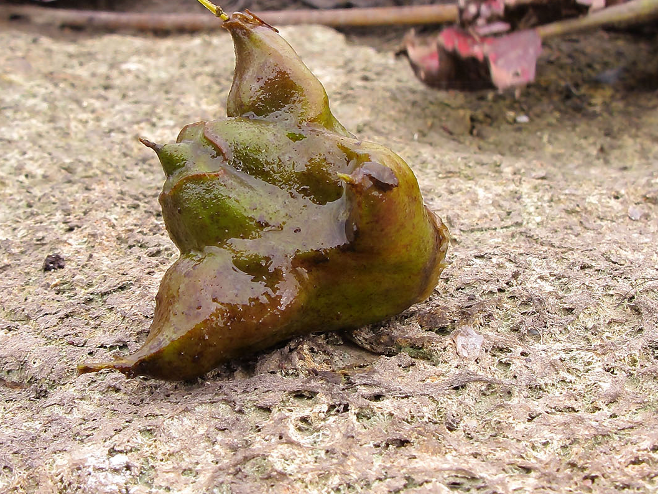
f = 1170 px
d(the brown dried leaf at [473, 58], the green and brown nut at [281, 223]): 0.060m
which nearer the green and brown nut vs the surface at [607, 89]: the green and brown nut
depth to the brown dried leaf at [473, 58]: 0.172m
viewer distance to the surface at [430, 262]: 0.127m
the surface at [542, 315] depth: 0.132m
